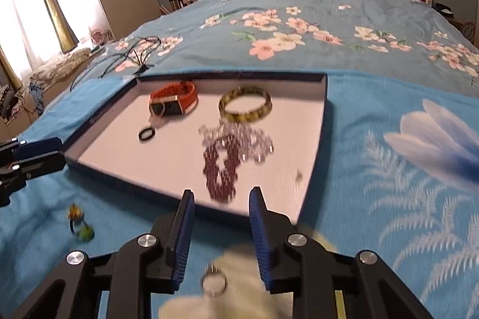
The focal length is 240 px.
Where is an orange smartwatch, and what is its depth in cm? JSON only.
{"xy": [176, 99], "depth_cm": 28.7}
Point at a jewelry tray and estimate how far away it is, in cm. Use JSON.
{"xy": [159, 167], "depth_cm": 23.7}
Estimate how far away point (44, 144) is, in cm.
20.7
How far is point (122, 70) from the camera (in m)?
0.819
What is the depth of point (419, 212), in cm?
12.8
